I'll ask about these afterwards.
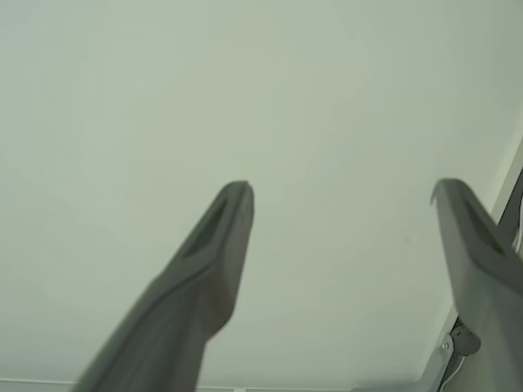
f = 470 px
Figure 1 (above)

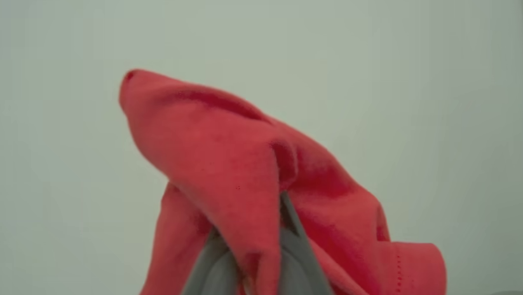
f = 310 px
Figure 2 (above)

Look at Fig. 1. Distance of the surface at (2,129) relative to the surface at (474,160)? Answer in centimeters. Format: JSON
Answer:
{"answer_cm": 72.3}
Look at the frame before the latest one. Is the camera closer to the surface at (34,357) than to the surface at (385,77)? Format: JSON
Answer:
{"answer": false}
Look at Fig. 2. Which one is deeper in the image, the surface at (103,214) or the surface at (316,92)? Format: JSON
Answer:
{"answer": "surface at (316,92)"}
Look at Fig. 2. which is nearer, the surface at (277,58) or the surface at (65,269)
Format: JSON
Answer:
{"answer": "surface at (65,269)"}
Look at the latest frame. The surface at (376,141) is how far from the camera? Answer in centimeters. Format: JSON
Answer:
{"answer_cm": 71.8}
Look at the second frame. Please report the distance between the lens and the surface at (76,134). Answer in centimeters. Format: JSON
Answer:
{"answer_cm": 44.6}
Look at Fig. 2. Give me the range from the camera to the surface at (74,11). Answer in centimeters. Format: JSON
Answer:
{"answer_cm": 44.3}
